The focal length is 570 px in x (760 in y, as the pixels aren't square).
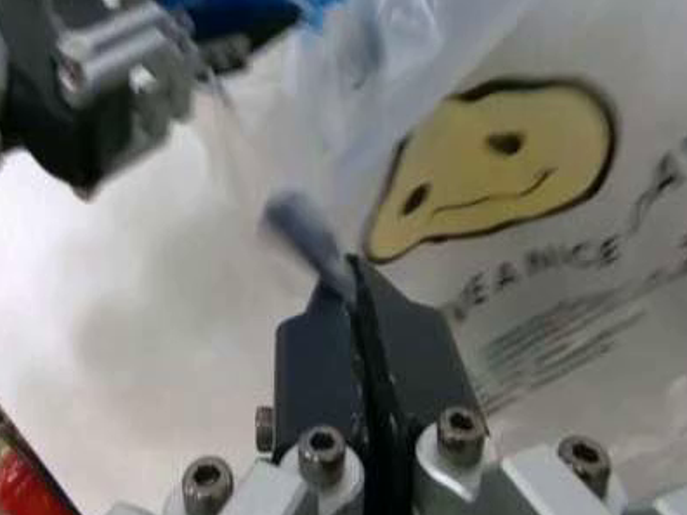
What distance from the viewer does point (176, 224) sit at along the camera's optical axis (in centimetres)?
54.3

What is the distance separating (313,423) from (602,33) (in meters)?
0.338

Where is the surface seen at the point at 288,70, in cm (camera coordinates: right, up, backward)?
(-4.1, 10.2, -41.3)

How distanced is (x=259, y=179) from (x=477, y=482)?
0.413 metres

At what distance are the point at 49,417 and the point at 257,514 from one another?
0.824 m

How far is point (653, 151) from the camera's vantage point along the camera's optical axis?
15.06 inches

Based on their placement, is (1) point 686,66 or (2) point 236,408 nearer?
(1) point 686,66

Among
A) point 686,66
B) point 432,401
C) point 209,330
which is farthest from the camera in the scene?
point 209,330

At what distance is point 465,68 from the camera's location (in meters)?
0.383

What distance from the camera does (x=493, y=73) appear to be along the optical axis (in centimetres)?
38.1

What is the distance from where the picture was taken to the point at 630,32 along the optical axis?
362 millimetres

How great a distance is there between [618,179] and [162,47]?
1.002 ft

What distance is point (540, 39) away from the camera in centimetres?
37.1

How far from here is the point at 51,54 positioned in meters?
0.182

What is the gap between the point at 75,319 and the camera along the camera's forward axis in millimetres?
658

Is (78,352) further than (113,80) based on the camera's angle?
Yes

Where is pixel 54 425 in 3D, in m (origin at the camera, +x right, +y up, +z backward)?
(-0.422, -0.184, -0.773)
